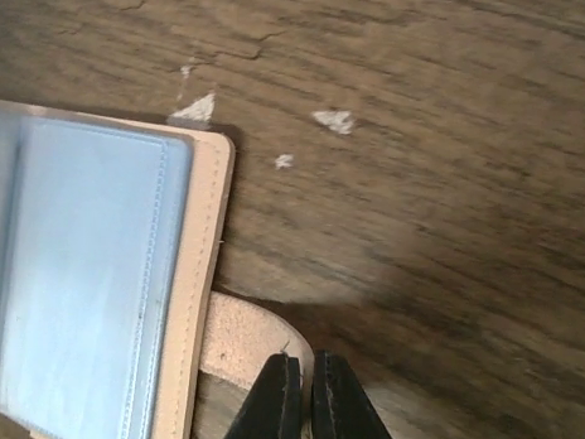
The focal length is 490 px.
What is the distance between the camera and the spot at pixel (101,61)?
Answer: It's about 151 millimeters away.
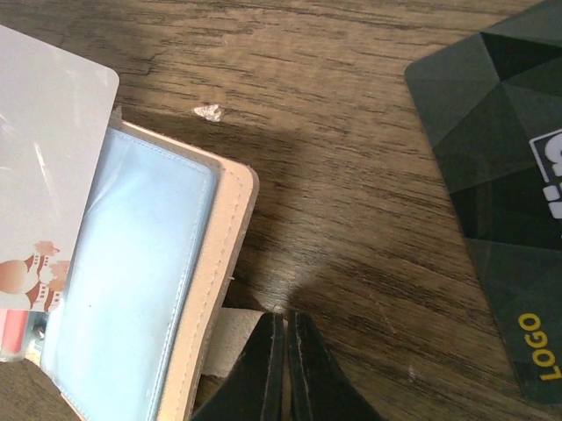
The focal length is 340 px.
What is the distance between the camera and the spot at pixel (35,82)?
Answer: It's about 87 millimeters away.
